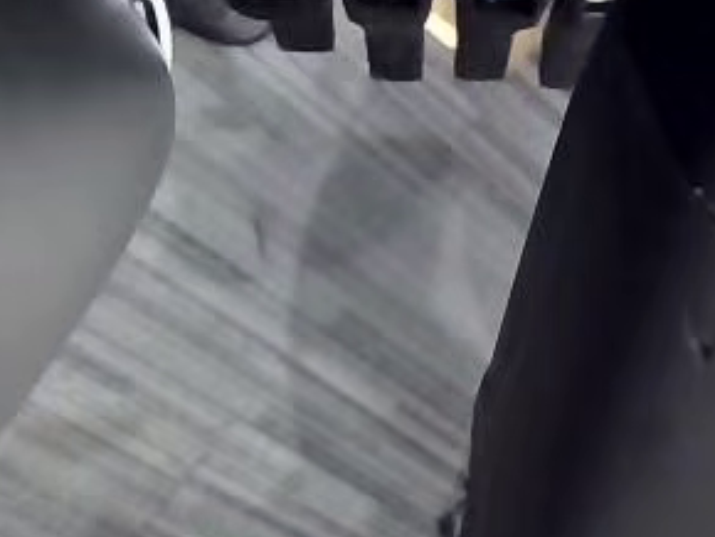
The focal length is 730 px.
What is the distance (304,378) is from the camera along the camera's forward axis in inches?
29.39

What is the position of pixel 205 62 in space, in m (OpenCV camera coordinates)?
(-0.127, -0.173, 0.634)

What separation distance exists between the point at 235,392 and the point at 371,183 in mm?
234

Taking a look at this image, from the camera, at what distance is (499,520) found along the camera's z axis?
0.222 ft

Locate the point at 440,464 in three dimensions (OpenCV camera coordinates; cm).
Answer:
(9.0, 21.0, 81.1)

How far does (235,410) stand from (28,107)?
0.642 meters

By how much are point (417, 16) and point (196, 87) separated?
554 mm

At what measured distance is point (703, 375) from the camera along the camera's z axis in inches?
1.84

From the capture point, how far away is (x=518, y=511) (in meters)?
0.064

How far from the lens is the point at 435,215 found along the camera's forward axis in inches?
28.12

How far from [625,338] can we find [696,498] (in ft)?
0.041

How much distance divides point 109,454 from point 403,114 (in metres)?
0.405

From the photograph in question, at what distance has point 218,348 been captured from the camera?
0.719 metres

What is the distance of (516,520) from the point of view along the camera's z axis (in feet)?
0.211

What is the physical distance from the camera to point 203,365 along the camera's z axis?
72.2 centimetres

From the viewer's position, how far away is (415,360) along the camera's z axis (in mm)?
764

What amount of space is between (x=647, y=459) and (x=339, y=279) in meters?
0.669

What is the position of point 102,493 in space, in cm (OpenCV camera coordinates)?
(-22.6, 20.2, 74.6)
